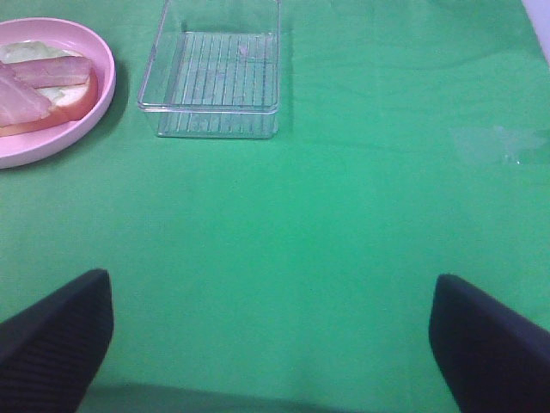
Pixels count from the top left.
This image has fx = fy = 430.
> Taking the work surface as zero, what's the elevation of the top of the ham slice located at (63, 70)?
Roughly 2.9 cm.
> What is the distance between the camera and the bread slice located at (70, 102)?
Roughly 42.5 cm.
